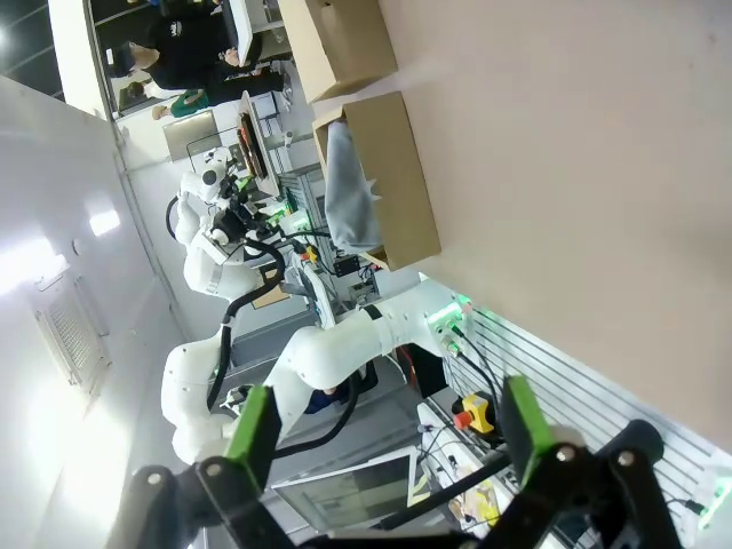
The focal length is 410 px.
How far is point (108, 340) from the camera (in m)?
3.032
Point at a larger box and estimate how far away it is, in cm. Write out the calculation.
Location: (378, 120)
Opposite edges: (354, 103), (398, 267)
Apparent span = sqrt((398 - 354)^2 + (267 - 103)^2) = 170 px
Real span ≈ 23.4 cm
Depth = focal length * real span / apparent span = 410 * 23.4 / 170 = 56.4 cm
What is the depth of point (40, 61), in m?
3.744
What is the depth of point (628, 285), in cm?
29.0
